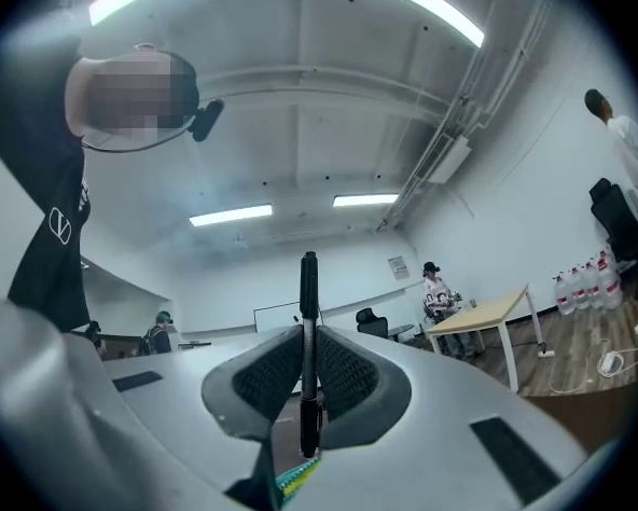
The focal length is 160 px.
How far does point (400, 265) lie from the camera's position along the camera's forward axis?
3793mm

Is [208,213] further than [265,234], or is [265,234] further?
[265,234]

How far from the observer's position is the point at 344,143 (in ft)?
7.320

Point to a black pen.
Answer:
[307,322]

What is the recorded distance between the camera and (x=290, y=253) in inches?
141.84

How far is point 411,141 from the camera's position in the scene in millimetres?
2353

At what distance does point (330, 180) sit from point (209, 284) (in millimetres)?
3247

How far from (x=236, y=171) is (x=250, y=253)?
1.831m

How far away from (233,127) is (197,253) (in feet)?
9.491

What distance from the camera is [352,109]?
176.9cm

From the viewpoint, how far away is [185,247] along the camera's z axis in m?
3.157

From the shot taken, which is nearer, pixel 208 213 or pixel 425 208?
pixel 208 213

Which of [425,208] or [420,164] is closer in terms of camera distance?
[420,164]

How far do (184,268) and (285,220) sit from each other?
259.0cm

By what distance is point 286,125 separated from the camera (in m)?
1.802

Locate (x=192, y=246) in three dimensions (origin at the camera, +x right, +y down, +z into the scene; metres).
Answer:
(-2.936, -0.191, 3.186)

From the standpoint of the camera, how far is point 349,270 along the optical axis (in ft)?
11.831

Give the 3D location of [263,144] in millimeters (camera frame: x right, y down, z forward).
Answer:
(-777, -1563, 1950)
